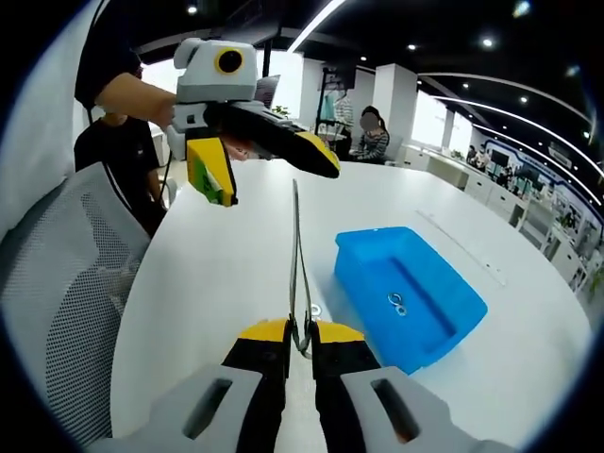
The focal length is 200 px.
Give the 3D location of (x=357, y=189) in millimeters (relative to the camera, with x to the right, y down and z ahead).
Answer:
(146, -112, 520)

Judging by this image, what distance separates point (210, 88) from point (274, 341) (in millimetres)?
195

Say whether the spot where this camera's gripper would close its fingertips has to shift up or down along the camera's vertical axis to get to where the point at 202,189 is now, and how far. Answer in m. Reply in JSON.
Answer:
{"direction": "up", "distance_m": 0.089}

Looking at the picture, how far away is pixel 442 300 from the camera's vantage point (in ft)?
0.62

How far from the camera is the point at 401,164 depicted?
10.882ft

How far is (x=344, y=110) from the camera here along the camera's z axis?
178.6 cm

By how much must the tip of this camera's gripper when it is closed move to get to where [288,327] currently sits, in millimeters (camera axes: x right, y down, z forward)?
(-12, -9, -26)

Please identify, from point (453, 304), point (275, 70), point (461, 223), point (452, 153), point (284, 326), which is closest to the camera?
point (284, 326)

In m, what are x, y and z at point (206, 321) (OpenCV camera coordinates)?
(-0.095, 0.089, 0.164)

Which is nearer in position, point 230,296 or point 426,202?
point 230,296

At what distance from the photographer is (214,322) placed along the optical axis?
6.49 inches

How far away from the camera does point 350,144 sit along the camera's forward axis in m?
2.34

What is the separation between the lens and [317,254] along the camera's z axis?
27.2 centimetres

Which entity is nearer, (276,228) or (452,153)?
(276,228)

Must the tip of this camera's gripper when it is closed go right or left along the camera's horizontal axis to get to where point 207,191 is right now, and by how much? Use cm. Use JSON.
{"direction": "left", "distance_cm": 6.6}

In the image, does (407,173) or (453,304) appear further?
(407,173)

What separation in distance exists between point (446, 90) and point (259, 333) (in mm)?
5830

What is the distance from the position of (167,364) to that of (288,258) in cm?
19.5

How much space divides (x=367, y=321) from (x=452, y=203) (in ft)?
2.08

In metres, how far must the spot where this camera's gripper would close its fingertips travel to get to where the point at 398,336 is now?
0.07

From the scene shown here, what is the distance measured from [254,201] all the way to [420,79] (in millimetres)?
5372

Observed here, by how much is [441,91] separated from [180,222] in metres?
5.94

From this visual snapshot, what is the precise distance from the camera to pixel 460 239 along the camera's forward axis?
34.8cm

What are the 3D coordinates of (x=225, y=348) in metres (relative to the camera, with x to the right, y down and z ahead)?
(-0.069, 0.105, 0.144)

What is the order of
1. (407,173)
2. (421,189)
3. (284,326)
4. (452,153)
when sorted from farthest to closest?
(452,153)
(407,173)
(421,189)
(284,326)

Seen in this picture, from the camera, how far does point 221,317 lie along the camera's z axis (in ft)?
0.56

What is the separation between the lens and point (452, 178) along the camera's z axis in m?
2.50
